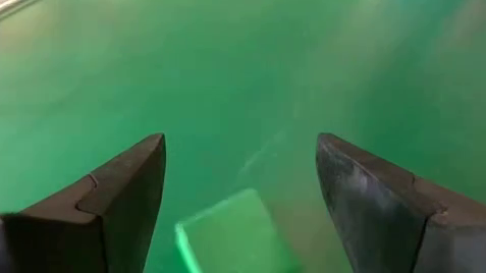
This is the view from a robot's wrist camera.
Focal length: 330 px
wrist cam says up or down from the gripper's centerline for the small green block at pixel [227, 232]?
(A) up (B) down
B
